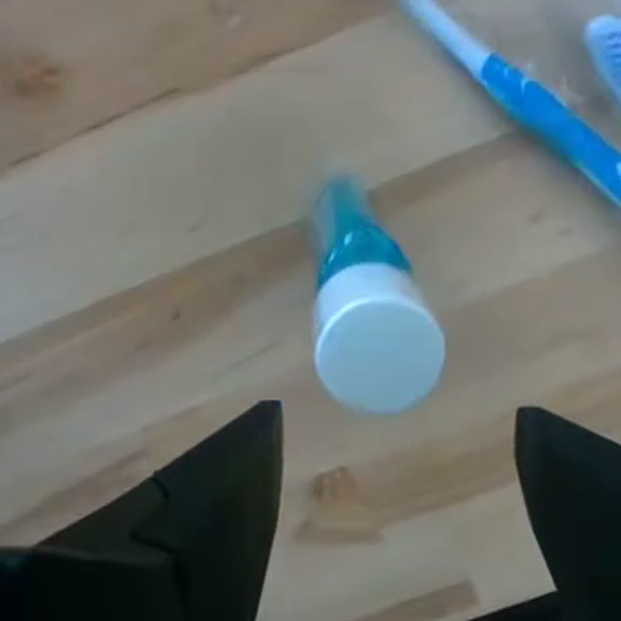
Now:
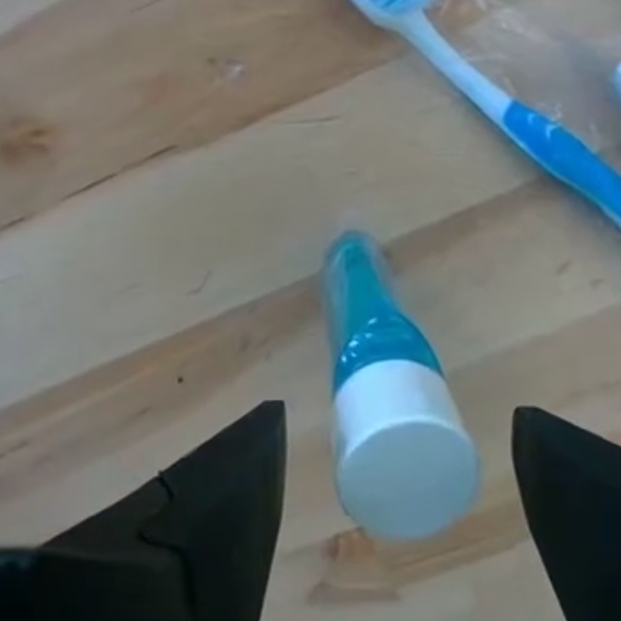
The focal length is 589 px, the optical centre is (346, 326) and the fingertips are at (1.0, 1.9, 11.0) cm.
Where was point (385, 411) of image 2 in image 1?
[357, 296]
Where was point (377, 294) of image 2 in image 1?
[356, 210]
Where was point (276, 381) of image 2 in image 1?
[267, 316]
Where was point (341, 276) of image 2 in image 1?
[327, 208]
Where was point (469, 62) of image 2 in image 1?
[451, 18]
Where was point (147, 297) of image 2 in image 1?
[148, 234]
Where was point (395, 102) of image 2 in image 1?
[382, 54]
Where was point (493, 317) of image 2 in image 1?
[473, 264]
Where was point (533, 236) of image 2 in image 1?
[508, 186]
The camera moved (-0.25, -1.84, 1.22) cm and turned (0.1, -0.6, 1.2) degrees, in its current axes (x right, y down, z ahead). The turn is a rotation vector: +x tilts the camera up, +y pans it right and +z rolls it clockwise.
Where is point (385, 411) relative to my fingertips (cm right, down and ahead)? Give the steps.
Match in image 1: (357, 296)
Lens distortion: small
Without the rotation = (357, 296) rotated by (-0.1, 0.6, -1.2) degrees = (363, 297)
Disparity in y = 297 - 411 = -114 px
Pixels from centre = 297 - 326 = -29 px
Depth = (focal length * move down - pixels from centre * move ahead) / disparity = (589 * (-1.84) - (-29) * 1.22) / (-114) = (-1083.76 - (-35.38)) / (-114) = -1048.38 / (-114) = 9.2 cm
Right of the camera = (x - centre x) * depth / focal length = (385 - 346) * 9.2 / 589 = 0.6 cm
Down from the camera = (y - centre y) * depth / focal length = (411 - 326) * 9.2 / 589 = 1.3 cm
From the fingertips = (right, down, depth) - fingertips = (0.6, 1.3, 9.2) - (1.0, 1.9, 11.0) = (-0.4, -0.6, -1.8) cm
Between the fingers? maybe
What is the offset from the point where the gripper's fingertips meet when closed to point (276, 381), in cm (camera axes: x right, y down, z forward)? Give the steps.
Match in image 1: (267, 316)
Lens distortion: small
Without the rotation = (267, 316) rotated by (-0.1, 0.6, -1.2) degrees = (273, 319)
Disparity in y = 319 - 381 = -62 px
Pixels from centre = 319 - 326 = -7 px
Depth = (focal length * move down - pixels from centre * move ahead) / disparity = (589 * (-1.84) - (-7) * 1.22) / (-62) = (-1083.76 - (-8.54)) / (-62) = -1075.22 / (-62) = 17.3 cm
Right of the camera = (x - centre x) * depth / focal length = (276 - 346) * 17.3 / 589 = -2.1 cm
Down from the camera = (y - centre y) * depth / focal length = (381 - 326) * 17.3 / 589 = 1.6 cm
From the fingertips = (right, down, depth) - fingertips = (-2.1, 1.6, 17.3) - (1.0, 1.9, 11.0) = (-3.1, -0.3, 6.3) cm
Between the fingers? no
